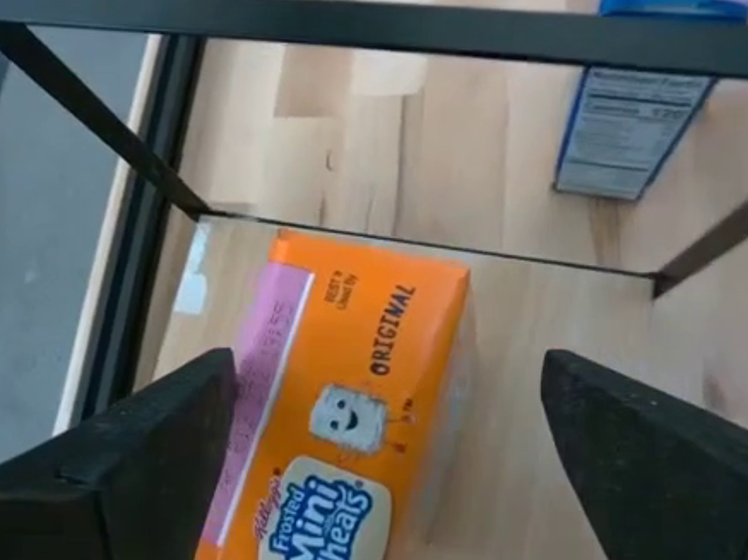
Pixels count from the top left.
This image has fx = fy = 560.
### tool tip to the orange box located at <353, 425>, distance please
0.7 inches.

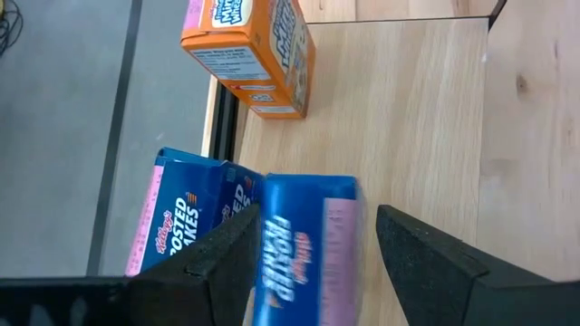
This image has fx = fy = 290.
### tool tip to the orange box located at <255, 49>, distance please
3.9 inches.

